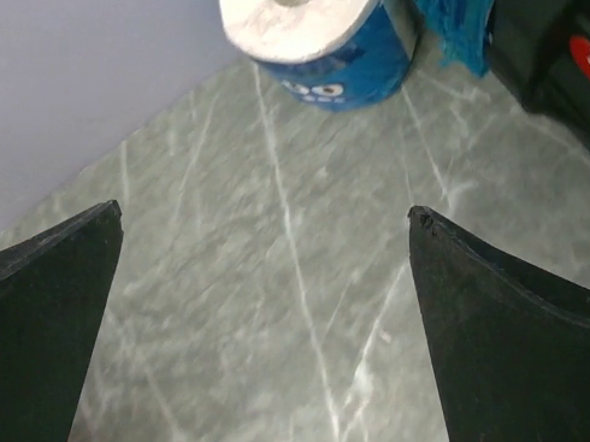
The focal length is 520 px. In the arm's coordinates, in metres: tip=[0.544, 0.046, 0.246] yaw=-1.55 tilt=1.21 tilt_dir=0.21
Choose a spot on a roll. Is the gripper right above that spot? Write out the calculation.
Roll: at (311, 1)
Where the gripper would land: (425, 269)
Gap right in the picture ~ -0.035 m
Gap up in the picture ~ 0.150 m
Picture right, in the arm's axes = (cos(yaw), sin(yaw)) = (cos(-1.55), sin(-1.55)) = (0.021, -1.000)
Picture up, in the arm's axes = (-sin(yaw), cos(yaw)) = (1.000, 0.021)
Move = gap right * picture right + gap up * picture up = -0.035 * (0.021, -1.000) + 0.150 * (1.000, 0.021) = (0.149, 0.038) m
Goal = tip + move = (0.544, 0.046) + (0.149, 0.038) = (0.693, 0.084) m
Length of the move = sqrt(0.149**2 + 0.038**2) = 0.154 m
Lined up (within 0.02 m)? 0.154 >= 0.02, so no
